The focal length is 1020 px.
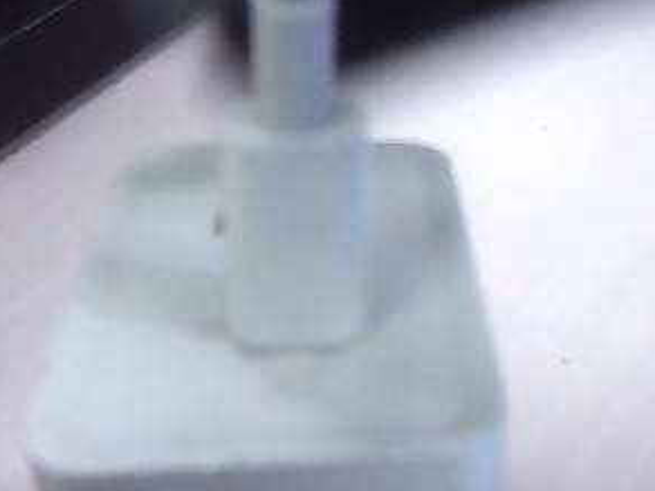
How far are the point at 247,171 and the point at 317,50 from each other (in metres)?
0.011

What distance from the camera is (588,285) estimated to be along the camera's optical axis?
0.250 meters

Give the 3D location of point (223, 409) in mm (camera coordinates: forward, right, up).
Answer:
(82, -8, -13)

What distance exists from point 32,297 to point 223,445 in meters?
0.154

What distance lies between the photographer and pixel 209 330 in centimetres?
8.9

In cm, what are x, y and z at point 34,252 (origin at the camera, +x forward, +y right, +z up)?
(23.1, -6.4, -0.1)

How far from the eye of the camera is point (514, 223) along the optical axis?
26.1cm

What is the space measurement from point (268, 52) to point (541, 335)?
17.3 centimetres

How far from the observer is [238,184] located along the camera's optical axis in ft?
0.265

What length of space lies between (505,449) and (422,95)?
0.386ft

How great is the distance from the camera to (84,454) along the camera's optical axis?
0.080 meters

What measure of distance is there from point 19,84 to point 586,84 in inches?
6.60

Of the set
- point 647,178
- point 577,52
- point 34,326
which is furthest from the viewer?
point 577,52

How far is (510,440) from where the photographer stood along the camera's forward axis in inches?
8.47

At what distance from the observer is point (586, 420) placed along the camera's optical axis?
0.222 meters

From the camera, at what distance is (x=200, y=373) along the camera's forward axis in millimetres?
85

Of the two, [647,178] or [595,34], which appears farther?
[595,34]

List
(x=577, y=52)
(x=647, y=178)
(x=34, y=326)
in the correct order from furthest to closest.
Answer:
(x=577, y=52) → (x=647, y=178) → (x=34, y=326)

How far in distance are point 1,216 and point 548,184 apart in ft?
0.457

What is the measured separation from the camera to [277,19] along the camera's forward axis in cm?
7.5

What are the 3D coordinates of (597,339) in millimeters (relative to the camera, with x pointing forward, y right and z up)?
(239, 64, -22)
